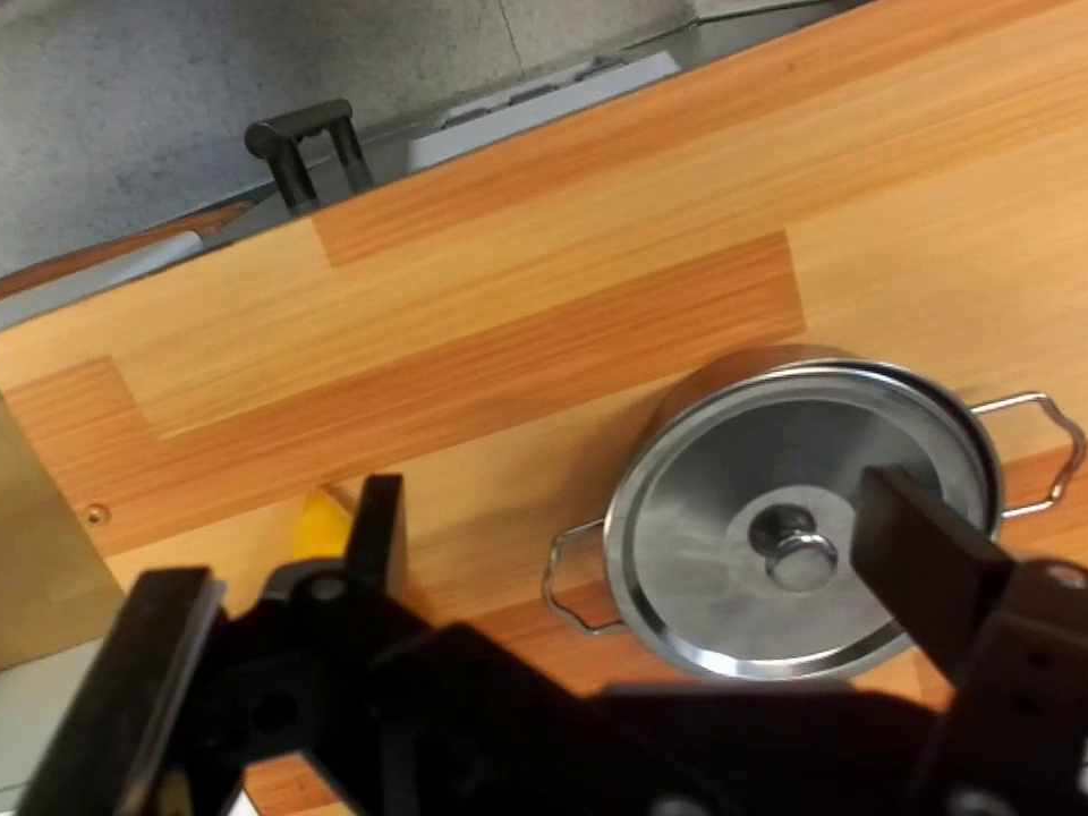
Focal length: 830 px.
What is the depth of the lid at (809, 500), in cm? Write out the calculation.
Actual span ≈ 9.8 cm
Edges: (684, 667), (906, 372)
Span in the image = √((906 - 684)² + (667 - 372)²) = 369 px
Distance = focal length × actual span / span in the image = 830 × 9.8 / 369 = 22.0 cm
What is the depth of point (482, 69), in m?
0.74
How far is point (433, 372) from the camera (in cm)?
23.8
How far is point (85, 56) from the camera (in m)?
0.74
